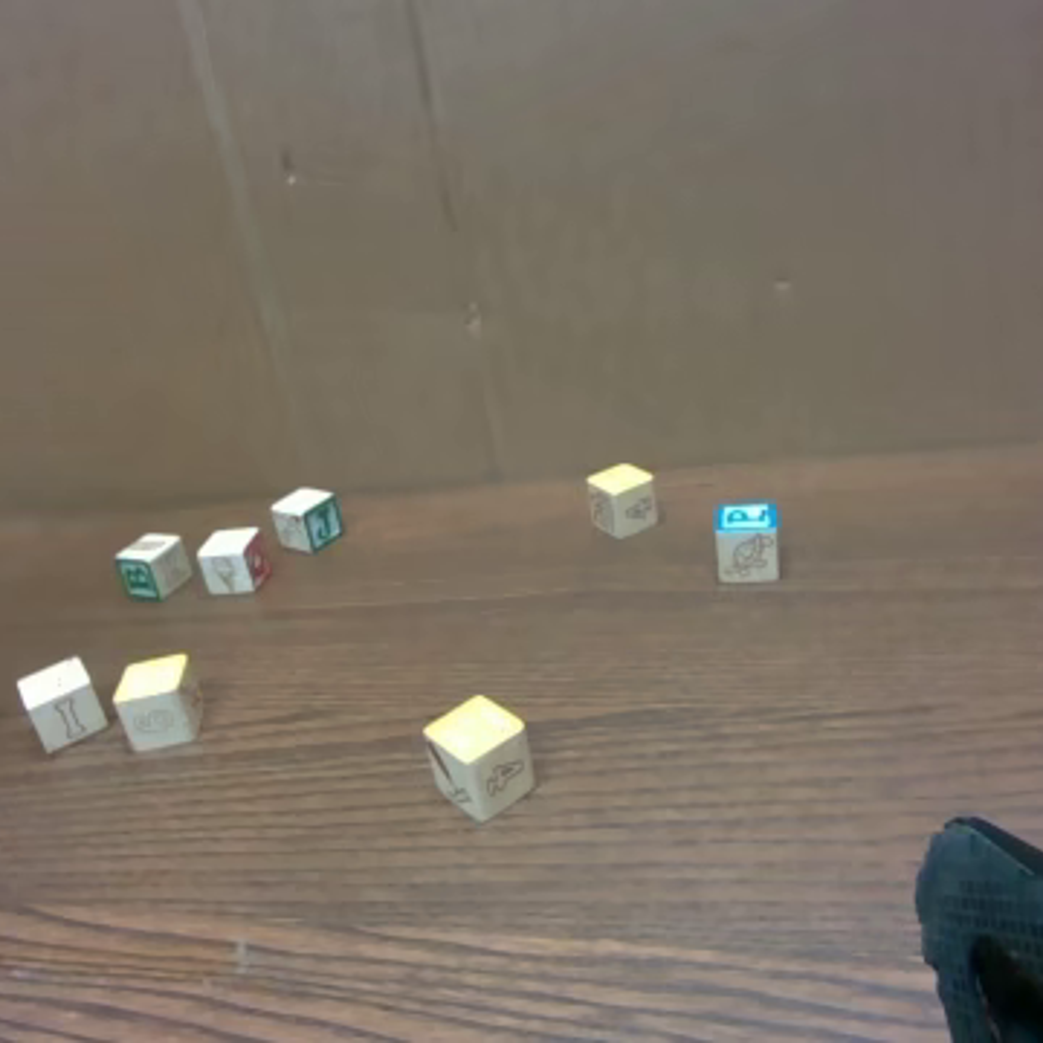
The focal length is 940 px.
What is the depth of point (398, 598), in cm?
52.7
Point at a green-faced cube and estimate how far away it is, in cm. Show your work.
Pixel: (155, 563)
Opposite edges: (120, 578), (186, 556)
Apparent size = sqrt((186 - 120)^2 + (578 - 556)^2) = 70 px
Real size ≈ 4.2 cm
Distance = focal length * real size / apparent size = 940 * 4.2 / 70 = 56.4 cm
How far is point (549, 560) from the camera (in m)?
0.534
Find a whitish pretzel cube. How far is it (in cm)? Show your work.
Pixel: (476, 743)
Opposite edges: (453, 713), (511, 803)
Apparent size = sqrt((511 - 453)^2 + (803 - 713)^2) = 107 px
Real size ≈ 4.1 cm
Distance = focal length * real size / apparent size = 940 * 4.1 / 107 = 36.0 cm
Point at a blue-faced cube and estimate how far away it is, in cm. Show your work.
Pixel: (748, 520)
Opposite edges: (747, 502), (747, 580)
Apparent size = 580 - 502 = 78 px
Real size ≈ 3.9 cm
Distance = focal length * real size / apparent size = 940 * 3.9 / 78 = 47.0 cm
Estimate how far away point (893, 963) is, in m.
0.274
